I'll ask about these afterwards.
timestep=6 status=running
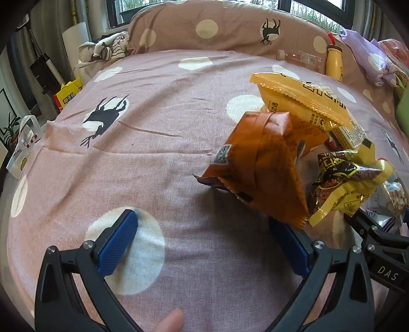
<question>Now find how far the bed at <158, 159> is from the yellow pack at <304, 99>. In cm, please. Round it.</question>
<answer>12 centimeters</answer>
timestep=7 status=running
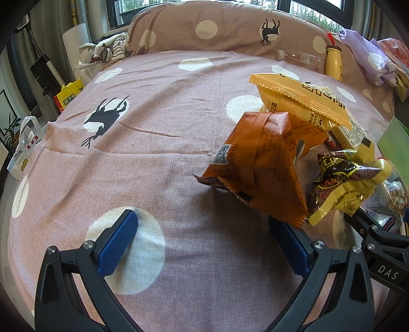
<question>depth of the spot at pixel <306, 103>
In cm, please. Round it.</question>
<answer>9 centimeters</answer>
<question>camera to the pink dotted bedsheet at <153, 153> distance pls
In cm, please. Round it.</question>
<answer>14 centimeters</answer>
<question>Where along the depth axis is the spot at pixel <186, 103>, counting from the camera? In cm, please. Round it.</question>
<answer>18 centimeters</answer>
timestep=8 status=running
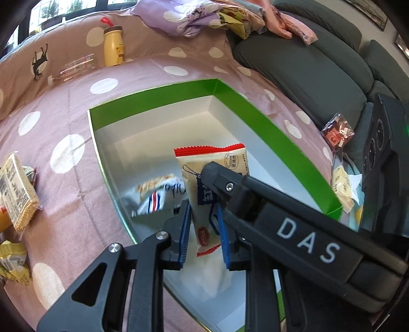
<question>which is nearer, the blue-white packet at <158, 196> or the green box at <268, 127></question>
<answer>The blue-white packet</answer>
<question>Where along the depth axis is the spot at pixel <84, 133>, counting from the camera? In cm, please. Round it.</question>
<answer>19 centimeters</answer>
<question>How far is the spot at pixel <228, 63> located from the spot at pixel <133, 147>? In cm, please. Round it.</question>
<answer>57 centimeters</answer>
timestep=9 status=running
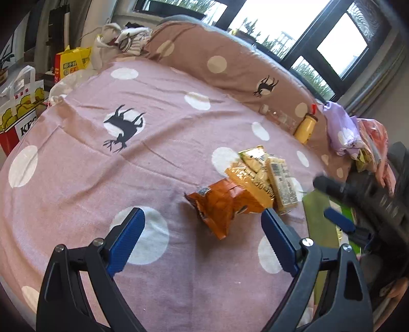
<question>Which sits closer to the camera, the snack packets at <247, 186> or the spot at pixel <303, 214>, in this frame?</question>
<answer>The snack packets at <247, 186></answer>
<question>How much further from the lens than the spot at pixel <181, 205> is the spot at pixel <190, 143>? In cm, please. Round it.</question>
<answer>7 centimeters</answer>
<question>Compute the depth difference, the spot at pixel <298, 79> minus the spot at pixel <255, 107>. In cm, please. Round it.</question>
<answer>51 centimeters</answer>
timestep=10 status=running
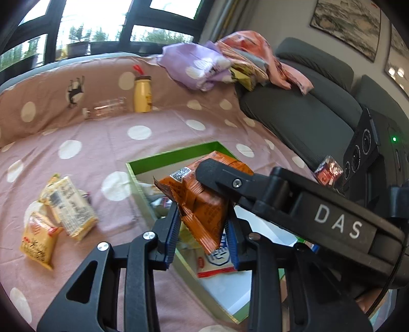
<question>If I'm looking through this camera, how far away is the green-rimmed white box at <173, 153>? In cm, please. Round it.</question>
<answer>28 centimeters</answer>
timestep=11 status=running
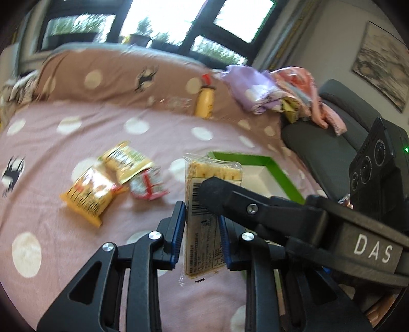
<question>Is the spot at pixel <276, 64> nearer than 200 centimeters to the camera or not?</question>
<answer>Yes</answer>
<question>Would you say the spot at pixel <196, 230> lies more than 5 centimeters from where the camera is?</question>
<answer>Yes</answer>
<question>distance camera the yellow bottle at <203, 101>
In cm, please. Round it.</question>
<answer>58 centimeters</answer>
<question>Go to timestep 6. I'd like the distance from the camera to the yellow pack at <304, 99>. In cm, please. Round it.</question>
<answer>9 centimeters</answer>
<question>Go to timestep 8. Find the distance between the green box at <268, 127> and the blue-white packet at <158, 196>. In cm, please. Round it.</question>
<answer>17 centimeters</answer>
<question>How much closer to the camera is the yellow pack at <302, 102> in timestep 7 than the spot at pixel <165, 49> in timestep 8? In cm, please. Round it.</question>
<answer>35 centimeters</answer>
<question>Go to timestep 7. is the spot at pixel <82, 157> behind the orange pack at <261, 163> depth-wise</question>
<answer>Yes</answer>
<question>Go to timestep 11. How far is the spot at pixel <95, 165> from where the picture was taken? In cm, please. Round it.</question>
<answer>25 centimeters</answer>
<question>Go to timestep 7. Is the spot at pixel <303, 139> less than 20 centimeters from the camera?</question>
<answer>Yes</answer>
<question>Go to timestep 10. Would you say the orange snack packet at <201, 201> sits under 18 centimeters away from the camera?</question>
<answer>Yes</answer>
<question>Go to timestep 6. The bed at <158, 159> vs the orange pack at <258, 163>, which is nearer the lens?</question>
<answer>The orange pack</answer>
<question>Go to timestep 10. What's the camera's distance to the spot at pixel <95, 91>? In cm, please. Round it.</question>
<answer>39 centimeters</answer>
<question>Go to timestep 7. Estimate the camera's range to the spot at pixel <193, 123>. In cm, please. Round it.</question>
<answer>16 centimeters</answer>
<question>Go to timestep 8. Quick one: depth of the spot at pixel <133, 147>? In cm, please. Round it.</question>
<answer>20 centimeters</answer>
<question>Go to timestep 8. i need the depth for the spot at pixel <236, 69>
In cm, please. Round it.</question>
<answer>53 centimeters</answer>
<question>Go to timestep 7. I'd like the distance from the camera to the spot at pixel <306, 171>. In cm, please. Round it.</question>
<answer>12 centimeters</answer>
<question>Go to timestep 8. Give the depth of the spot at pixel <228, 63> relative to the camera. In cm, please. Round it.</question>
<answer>55 centimeters</answer>
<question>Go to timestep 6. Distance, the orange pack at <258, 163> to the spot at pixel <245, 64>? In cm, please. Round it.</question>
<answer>29 centimeters</answer>
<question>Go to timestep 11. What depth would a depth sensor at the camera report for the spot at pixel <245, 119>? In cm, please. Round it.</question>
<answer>74 centimeters</answer>
